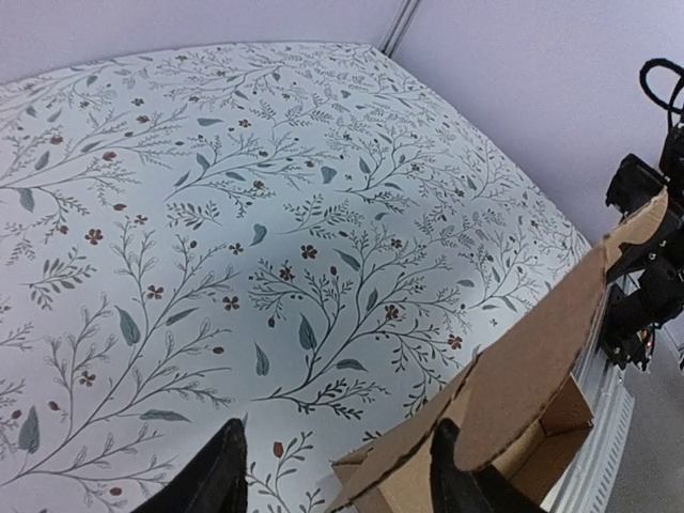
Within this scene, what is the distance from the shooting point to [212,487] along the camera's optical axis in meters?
0.064

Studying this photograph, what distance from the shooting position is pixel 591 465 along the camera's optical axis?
0.984 feet

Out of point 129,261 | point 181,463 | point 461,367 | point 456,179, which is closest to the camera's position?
point 181,463

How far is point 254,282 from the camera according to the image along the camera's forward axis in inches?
11.91

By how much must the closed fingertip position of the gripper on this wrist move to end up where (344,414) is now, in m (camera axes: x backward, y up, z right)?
(-0.168, -0.072, 0.004)

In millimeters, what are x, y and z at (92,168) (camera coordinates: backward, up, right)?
(-303, 83, -247)

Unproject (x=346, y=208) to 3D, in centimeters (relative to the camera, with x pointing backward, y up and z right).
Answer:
(-39.9, 4.6, 0.9)

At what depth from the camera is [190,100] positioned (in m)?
0.416

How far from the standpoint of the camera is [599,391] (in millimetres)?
375

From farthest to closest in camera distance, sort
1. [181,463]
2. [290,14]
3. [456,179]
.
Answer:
[290,14] > [456,179] > [181,463]

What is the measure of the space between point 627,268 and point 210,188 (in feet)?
1.253

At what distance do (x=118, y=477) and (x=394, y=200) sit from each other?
398 mm

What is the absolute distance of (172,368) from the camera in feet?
0.766

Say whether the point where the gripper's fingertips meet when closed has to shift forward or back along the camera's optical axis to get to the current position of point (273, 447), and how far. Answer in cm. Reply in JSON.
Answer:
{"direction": "forward", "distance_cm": 13.4}

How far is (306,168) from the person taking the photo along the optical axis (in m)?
0.415

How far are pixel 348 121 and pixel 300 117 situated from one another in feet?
0.258

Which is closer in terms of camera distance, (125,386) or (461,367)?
(125,386)

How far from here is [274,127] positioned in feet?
1.448

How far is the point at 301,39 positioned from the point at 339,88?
0.639 ft

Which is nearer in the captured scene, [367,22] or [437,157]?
[437,157]

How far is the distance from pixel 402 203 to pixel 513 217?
8.71 inches

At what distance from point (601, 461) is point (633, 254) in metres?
0.285

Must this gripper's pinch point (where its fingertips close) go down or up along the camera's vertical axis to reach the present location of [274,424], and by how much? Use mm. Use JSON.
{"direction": "down", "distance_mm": 71}

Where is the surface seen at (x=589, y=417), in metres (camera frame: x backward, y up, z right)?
(-0.221, -0.131, 0.198)

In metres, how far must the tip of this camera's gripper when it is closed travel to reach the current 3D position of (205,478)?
0.042

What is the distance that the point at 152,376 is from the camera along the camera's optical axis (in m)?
0.224

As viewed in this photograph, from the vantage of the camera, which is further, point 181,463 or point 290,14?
point 290,14
